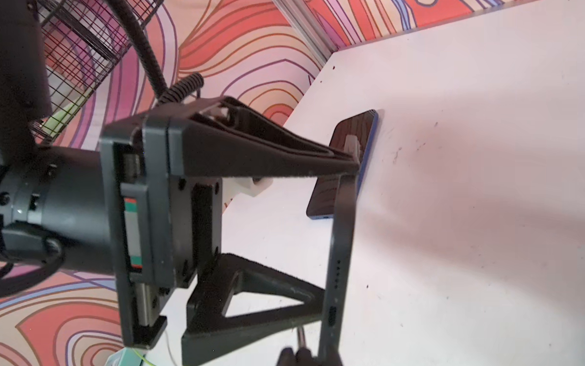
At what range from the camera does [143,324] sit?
165 mm

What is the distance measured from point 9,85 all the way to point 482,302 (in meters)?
0.287

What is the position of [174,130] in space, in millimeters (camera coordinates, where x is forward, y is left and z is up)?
(125, 44, 18)

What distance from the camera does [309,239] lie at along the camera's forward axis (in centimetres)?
38.8

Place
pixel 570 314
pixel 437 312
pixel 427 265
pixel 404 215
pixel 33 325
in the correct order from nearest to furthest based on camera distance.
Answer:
pixel 570 314 → pixel 437 312 → pixel 427 265 → pixel 404 215 → pixel 33 325

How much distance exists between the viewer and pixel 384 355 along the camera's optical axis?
0.810 ft

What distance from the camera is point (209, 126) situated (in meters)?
0.138

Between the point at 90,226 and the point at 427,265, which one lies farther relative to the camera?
the point at 427,265

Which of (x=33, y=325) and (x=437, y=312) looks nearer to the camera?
(x=437, y=312)

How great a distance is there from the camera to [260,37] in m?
0.646

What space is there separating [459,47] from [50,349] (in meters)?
0.738

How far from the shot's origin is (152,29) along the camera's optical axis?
21.91 inches

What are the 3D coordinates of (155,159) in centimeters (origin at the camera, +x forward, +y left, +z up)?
(13.0, 5.2, 0.8)

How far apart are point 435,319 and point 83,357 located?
1.964ft

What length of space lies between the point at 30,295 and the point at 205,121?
1.857ft

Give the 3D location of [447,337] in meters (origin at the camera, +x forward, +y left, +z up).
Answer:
(0.221, -0.108, -0.100)

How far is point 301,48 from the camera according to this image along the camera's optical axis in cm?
69.1

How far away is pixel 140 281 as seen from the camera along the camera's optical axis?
14.9 centimetres

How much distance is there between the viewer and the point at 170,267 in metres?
0.146

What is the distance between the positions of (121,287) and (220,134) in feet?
0.266

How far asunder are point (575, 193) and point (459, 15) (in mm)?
339

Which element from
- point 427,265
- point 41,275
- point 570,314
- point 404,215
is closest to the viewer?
point 41,275

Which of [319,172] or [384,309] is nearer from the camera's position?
[319,172]
